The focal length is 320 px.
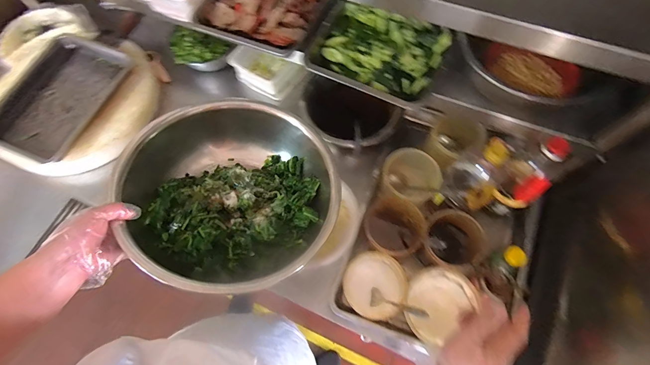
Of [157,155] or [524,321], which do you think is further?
[157,155]

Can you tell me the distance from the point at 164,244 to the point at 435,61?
0.681 meters

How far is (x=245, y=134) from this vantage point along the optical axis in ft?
2.594

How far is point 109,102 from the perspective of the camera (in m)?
0.891

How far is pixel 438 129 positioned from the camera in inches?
31.47

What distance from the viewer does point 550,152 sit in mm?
587

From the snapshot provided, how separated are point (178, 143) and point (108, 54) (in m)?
0.537

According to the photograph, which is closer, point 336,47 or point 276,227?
point 276,227

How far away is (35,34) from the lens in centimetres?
104.2

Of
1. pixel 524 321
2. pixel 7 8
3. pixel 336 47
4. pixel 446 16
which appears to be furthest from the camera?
pixel 7 8

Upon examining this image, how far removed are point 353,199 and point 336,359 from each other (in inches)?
37.97

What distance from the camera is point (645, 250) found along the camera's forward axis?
0.730 meters

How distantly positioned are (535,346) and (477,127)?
1.655ft

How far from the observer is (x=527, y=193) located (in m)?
0.656

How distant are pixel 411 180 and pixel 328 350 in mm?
970

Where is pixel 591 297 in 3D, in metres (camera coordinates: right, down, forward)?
(0.592, 0.255, 0.707)

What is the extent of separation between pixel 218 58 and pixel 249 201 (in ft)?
1.884

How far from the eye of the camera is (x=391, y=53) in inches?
27.13

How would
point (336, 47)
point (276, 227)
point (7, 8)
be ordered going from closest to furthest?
point (276, 227) → point (336, 47) → point (7, 8)

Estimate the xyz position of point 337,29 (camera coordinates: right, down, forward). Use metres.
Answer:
(0.031, -0.372, 0.771)

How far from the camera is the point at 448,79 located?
0.696 meters

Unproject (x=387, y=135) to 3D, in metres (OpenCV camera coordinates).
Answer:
(0.164, -0.124, 0.825)

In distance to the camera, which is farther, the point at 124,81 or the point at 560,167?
the point at 124,81
